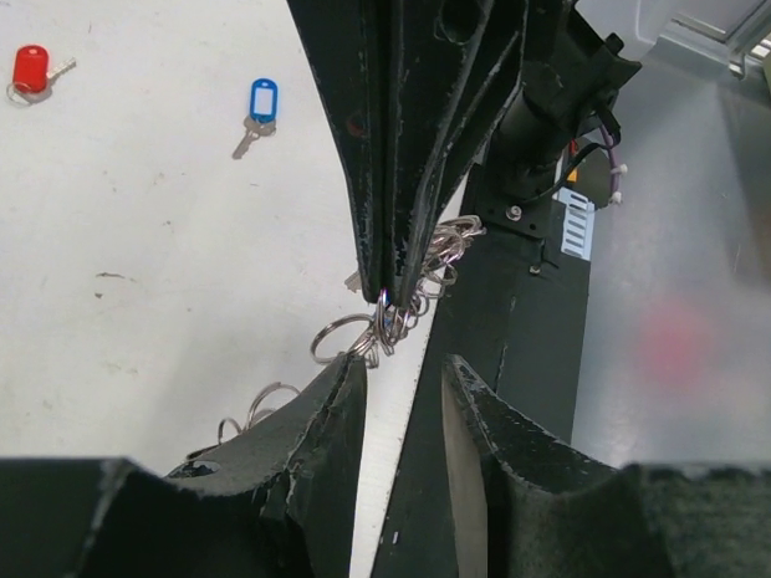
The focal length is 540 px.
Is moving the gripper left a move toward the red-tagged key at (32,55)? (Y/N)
Y
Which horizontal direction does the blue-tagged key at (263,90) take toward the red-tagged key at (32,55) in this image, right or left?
Left
